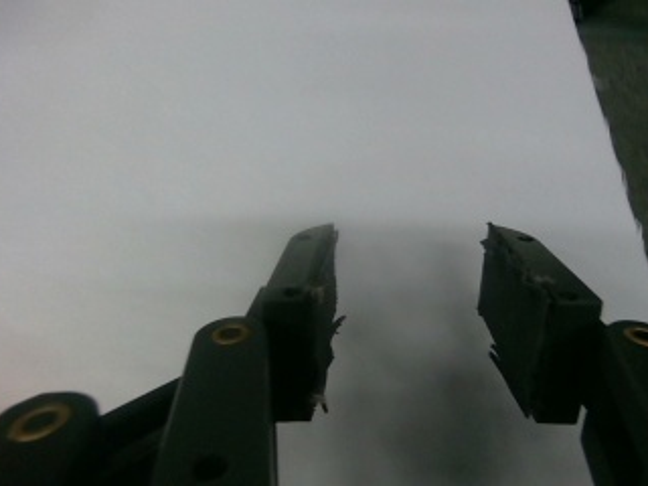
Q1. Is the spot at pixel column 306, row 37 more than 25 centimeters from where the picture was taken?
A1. nope

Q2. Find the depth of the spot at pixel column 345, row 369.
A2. around 11.4 centimeters

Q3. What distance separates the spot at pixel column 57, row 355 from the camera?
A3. around 11.9 centimeters

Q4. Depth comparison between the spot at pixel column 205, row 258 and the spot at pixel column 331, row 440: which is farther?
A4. the spot at pixel column 205, row 258

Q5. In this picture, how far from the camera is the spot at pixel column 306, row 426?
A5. around 10.8 centimeters

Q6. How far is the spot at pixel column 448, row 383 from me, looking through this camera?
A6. around 11.1 centimeters

